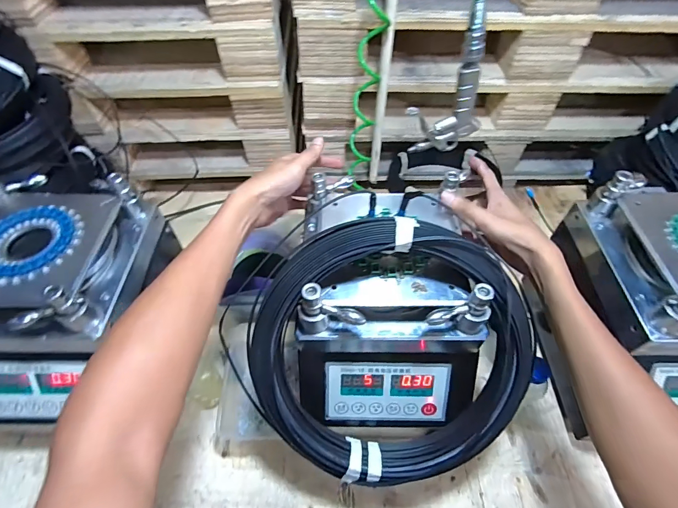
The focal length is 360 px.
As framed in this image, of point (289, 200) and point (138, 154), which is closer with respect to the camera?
point (289, 200)

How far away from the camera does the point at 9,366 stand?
45.8 centimetres

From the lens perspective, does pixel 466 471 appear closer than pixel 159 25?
Yes

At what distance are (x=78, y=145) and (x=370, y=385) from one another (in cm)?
77.6

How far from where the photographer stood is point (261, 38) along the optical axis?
736 millimetres

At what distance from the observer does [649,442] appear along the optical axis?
30.5 centimetres

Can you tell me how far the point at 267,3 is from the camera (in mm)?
686

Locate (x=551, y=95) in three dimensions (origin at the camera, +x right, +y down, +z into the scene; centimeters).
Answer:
(47.2, -35.2, 80.9)

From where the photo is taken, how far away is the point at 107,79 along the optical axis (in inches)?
30.73

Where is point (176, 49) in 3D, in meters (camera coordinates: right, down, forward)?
(-0.373, -0.472, 0.837)

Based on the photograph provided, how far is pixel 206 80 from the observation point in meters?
0.814

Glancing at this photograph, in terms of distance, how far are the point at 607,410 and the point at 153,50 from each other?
1055mm

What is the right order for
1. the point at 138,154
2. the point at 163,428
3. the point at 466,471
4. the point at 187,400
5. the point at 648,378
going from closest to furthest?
the point at 163,428 → the point at 648,378 → the point at 466,471 → the point at 187,400 → the point at 138,154

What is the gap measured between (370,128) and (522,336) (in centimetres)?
60.4

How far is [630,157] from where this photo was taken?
2.473ft

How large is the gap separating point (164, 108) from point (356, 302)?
80.3cm

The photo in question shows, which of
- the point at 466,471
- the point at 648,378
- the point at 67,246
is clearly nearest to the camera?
the point at 648,378

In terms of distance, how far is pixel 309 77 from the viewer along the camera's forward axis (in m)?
0.779

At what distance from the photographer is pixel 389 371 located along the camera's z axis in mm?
446

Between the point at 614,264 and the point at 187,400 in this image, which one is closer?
the point at 614,264

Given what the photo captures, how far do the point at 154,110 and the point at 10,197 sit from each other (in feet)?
1.588

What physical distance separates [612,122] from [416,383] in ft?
3.448

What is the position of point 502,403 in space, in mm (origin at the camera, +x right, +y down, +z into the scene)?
(184, 168, 409)
